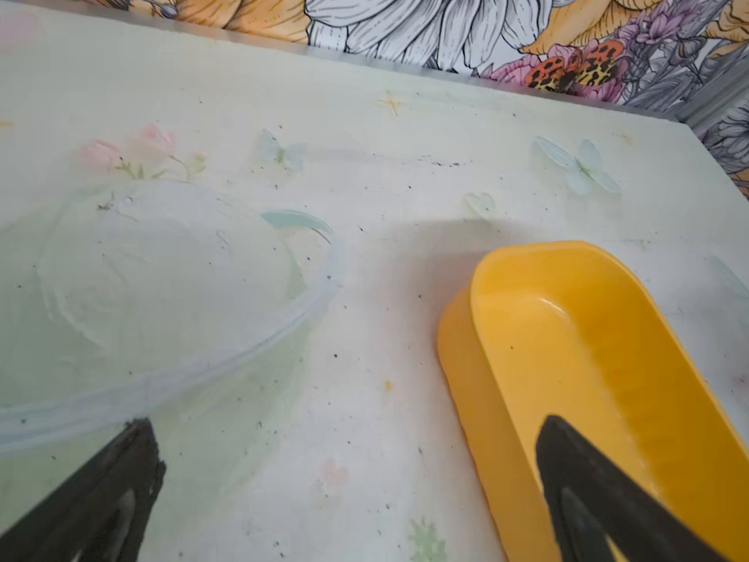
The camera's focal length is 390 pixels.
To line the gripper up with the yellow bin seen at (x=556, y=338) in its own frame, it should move 16 cm to the right and 13 cm down.
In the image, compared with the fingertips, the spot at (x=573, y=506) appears lower.
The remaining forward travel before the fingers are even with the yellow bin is 18 cm.
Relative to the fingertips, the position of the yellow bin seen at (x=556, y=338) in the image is higher.
